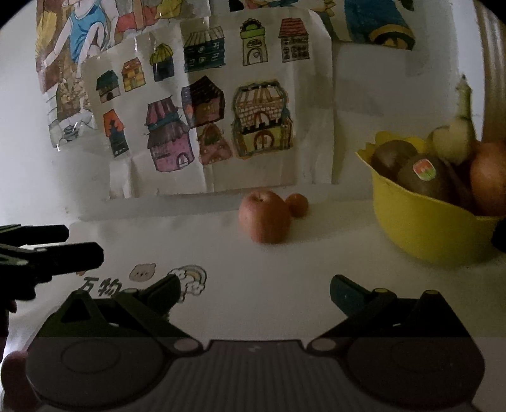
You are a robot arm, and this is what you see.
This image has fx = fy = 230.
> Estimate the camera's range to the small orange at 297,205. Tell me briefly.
In camera coordinates, the small orange at 297,205 has a depth of 321 mm.
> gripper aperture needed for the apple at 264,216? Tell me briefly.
The apple at 264,216 is approximately 64 mm in width.
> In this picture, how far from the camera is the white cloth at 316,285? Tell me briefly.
The white cloth at 316,285 appears at a camera distance of 226 mm.
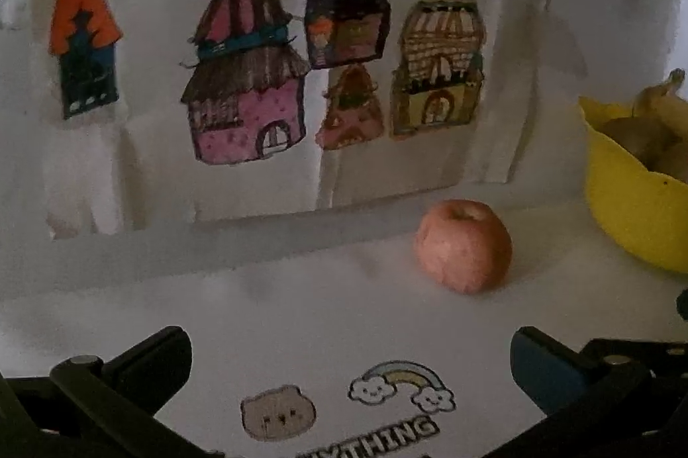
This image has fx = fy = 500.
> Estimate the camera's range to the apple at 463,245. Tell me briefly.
In camera coordinates, the apple at 463,245 has a depth of 322 mm.
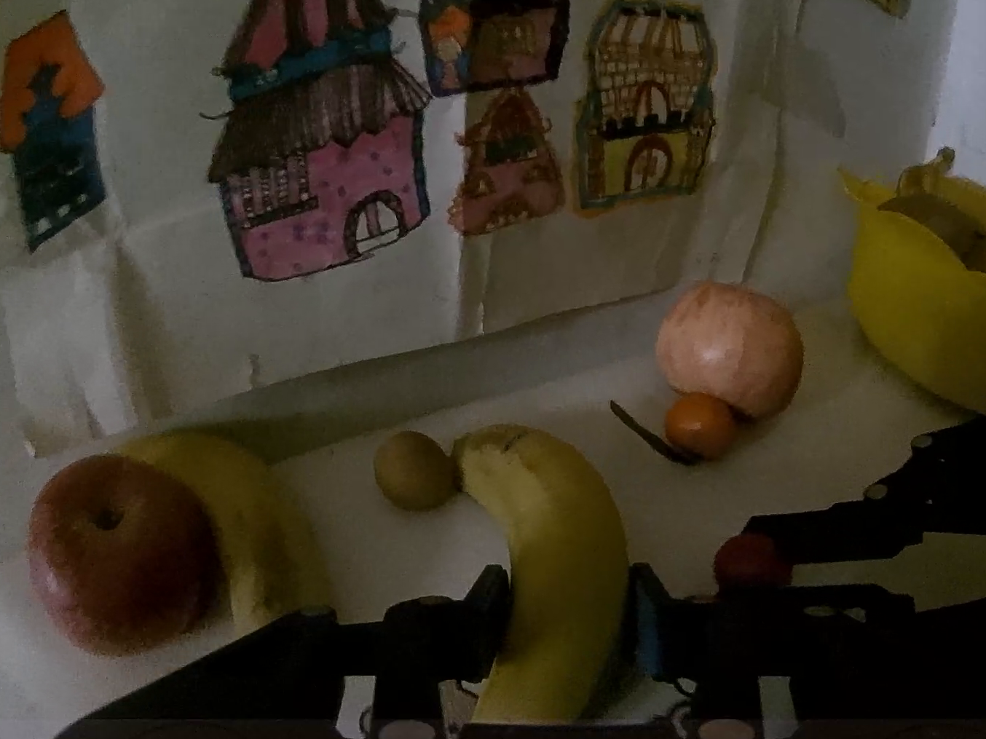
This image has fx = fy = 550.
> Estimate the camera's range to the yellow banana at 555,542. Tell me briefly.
In camera coordinates, the yellow banana at 555,542 has a depth of 151 mm.
